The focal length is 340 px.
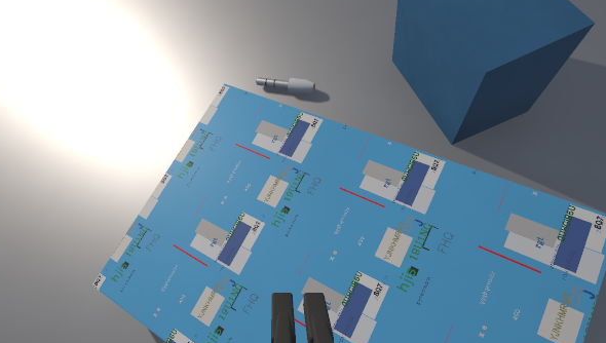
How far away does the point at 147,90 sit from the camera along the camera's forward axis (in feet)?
1.027

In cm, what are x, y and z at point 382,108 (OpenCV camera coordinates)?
(5.9, -4.6, 26.1)

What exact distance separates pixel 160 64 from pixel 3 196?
0.191 m

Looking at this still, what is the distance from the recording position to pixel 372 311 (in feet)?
0.574

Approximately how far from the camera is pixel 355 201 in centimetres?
20.1

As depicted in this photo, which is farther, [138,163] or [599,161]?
[138,163]

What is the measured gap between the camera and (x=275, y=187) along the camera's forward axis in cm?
21.3

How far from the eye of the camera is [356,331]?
17.2cm

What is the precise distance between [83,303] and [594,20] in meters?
0.422

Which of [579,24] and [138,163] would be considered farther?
[138,163]

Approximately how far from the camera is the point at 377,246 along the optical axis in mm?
188

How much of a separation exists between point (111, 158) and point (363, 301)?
243 millimetres

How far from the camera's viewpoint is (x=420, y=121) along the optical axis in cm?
25.1

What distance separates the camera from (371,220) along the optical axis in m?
0.195

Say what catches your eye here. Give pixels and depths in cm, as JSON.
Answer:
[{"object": "plug", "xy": [290, 85], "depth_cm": 27.2}, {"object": "book", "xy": [390, 259], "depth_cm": 18.4}, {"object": "block", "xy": [481, 36], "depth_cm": 18.2}]

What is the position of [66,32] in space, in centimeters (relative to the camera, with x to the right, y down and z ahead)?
(-26.9, -15.7, 37.3)

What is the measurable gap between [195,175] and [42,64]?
0.912ft
